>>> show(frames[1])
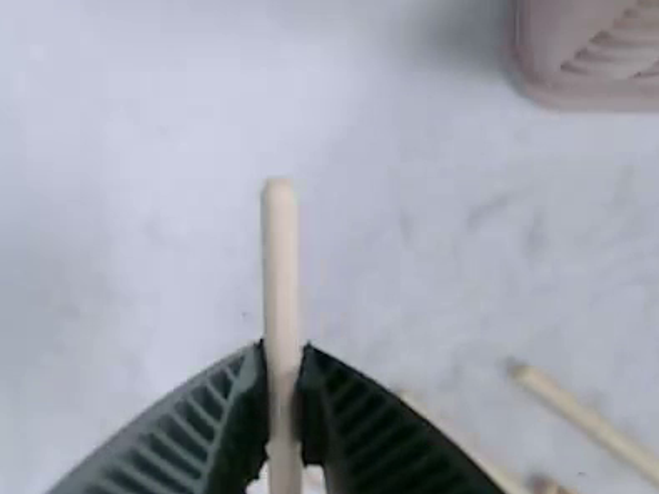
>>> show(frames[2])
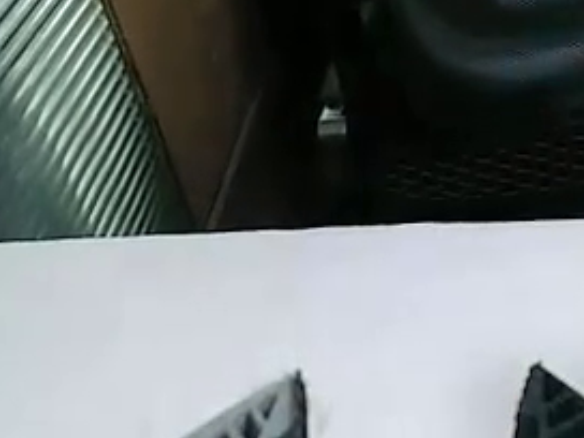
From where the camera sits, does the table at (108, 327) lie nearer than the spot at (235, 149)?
Yes
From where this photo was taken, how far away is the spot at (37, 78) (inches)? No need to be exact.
41 inches
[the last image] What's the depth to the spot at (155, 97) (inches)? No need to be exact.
51 inches
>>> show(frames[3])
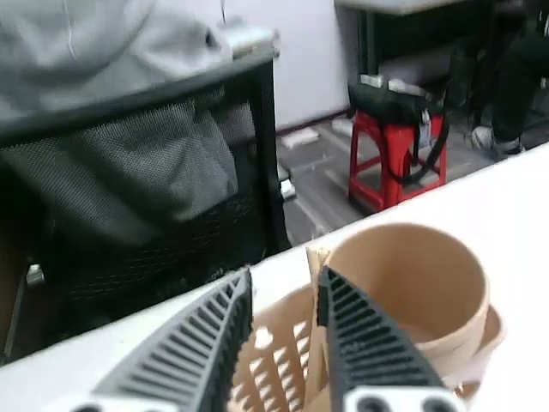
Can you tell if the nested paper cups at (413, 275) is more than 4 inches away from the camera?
Yes
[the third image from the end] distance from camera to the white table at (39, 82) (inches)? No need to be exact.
9 inches
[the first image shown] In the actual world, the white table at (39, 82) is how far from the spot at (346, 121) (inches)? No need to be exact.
4 inches
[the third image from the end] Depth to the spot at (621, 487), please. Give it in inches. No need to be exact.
8 inches
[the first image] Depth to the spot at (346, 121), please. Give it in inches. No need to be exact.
8 inches
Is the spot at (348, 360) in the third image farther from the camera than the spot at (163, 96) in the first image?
No
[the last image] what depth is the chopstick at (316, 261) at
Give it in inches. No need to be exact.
8 inches
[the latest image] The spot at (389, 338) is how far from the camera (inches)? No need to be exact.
4 inches
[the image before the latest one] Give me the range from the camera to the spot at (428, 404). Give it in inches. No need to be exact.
20 inches
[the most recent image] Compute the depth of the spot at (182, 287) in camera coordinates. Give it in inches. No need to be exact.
31 inches
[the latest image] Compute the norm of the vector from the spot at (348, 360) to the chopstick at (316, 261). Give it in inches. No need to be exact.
4 inches
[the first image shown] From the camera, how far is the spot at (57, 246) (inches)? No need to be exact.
9 inches
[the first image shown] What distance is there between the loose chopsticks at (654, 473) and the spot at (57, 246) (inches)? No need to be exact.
7 inches
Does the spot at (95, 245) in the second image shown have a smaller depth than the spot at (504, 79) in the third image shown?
Yes
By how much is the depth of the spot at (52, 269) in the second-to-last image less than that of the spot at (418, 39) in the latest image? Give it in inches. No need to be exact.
59 inches
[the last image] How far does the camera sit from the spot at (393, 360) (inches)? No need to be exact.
3 inches
